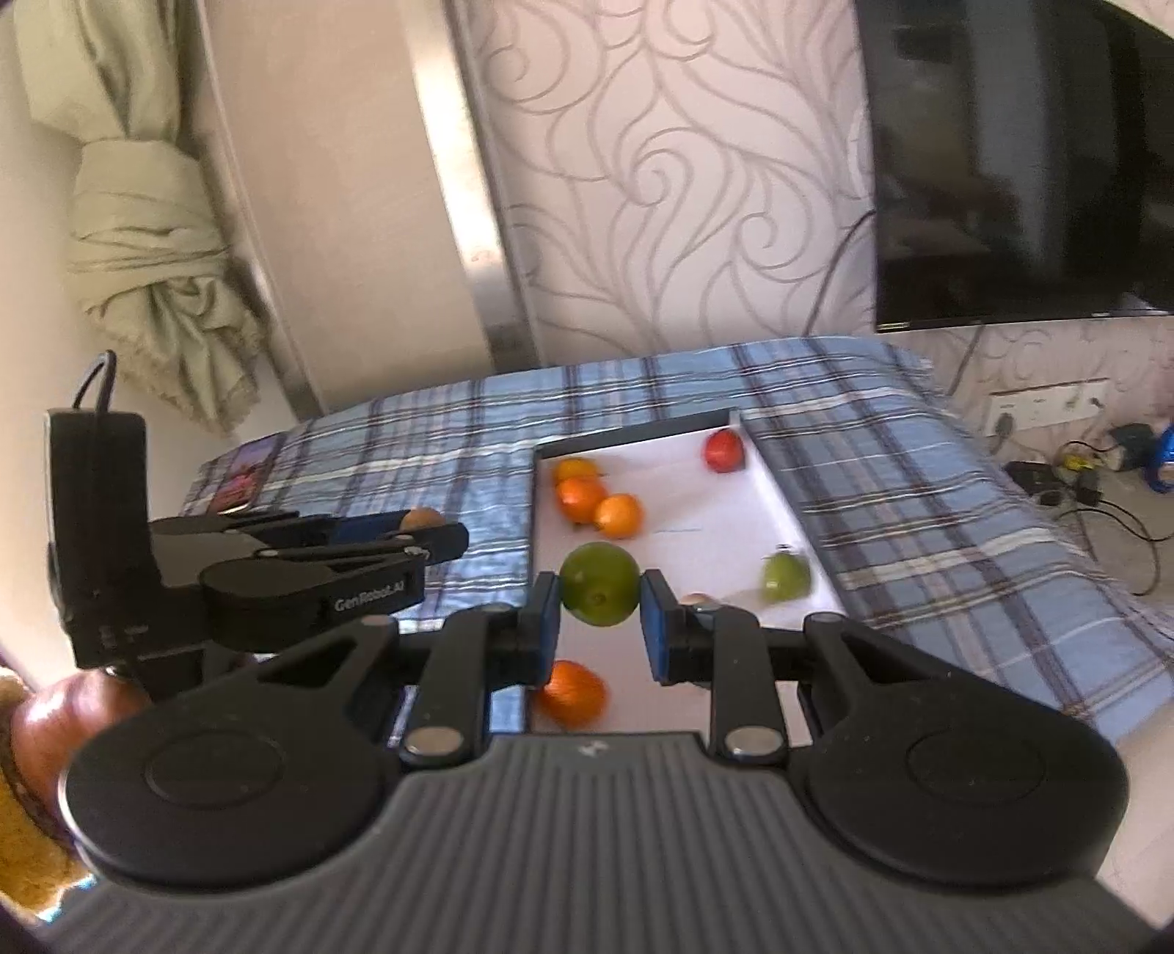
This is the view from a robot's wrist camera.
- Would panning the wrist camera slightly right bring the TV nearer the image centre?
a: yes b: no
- a: yes
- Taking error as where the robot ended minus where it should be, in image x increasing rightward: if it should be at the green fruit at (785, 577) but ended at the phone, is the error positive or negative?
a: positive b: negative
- b: negative
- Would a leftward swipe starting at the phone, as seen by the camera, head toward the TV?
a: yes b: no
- b: no
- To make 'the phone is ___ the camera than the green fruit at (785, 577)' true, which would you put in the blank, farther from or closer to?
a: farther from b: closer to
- a: farther from
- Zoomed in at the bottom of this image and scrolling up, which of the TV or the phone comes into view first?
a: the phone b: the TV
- a: the phone
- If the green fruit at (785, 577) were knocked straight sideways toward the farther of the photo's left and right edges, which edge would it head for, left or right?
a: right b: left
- b: left
